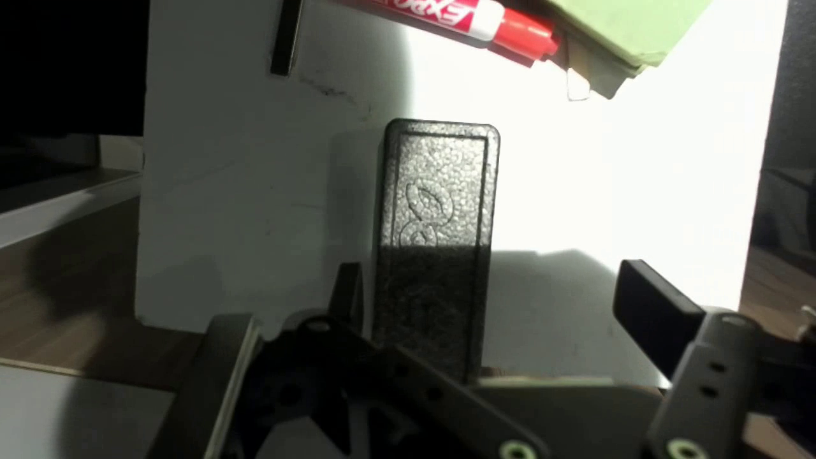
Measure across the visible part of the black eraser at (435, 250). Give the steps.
Real size: about 5.6 cm
Endpoints: (374, 245), (490, 255)
Size in the image = sqrt((490 - 374)^2 + (255 - 245)^2) = 116 px
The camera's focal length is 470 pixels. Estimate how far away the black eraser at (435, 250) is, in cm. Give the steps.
Distance = focal length * real size / size in the image = 470 * 5.6 / 116 = 22.7 cm
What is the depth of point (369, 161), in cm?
22.7
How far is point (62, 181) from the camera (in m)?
1.02
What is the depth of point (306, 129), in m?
0.23
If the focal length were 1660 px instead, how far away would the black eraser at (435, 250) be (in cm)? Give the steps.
Distance = focal length * real size / size in the image = 1660 * 5.6 / 116 = 80.1 cm
